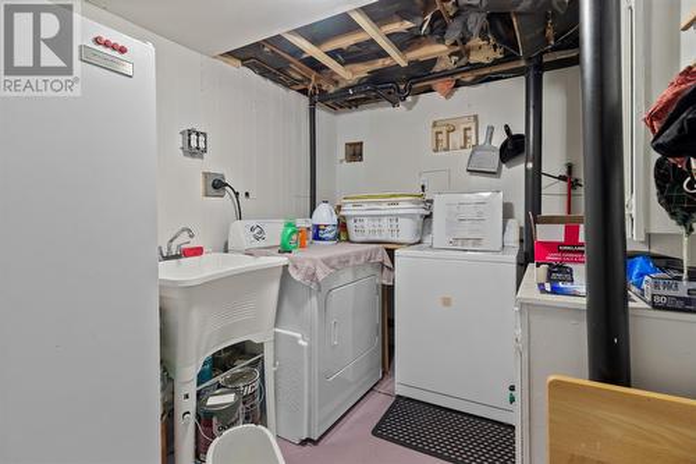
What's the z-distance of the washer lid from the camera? 6.9 ft
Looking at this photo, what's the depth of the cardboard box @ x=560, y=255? 4.9 ft
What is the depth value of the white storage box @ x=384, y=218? 8.2 ft
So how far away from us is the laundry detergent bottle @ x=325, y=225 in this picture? 8.2 ft
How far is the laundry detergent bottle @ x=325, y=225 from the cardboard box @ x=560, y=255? 4.6 ft
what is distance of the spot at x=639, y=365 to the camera 3.6 ft
